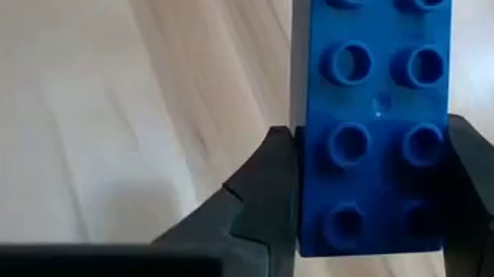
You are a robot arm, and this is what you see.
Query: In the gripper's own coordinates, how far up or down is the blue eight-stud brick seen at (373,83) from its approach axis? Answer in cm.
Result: up 2.1
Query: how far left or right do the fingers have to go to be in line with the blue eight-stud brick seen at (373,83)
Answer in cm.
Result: right 0.5
